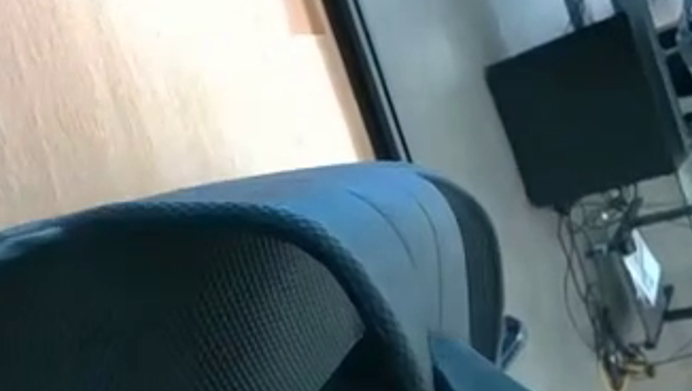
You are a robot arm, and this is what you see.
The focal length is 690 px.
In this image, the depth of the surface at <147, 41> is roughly 34.0 cm.
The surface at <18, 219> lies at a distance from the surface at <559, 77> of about 306.7 cm.
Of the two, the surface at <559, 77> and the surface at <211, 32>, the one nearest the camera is the surface at <211, 32>.
